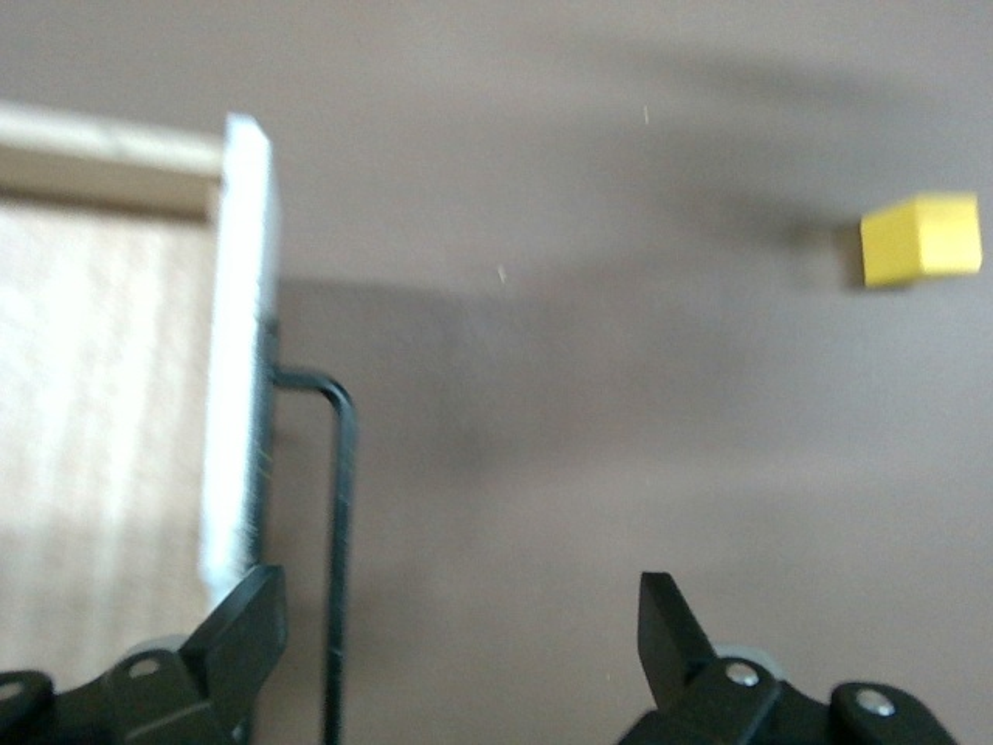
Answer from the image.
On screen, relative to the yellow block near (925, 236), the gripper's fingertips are lower.
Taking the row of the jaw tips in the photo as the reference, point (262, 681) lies below it.
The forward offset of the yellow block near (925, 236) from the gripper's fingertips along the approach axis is 0.255 meters.
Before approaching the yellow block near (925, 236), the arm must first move 0.299 meters to the right and 0.137 meters up.
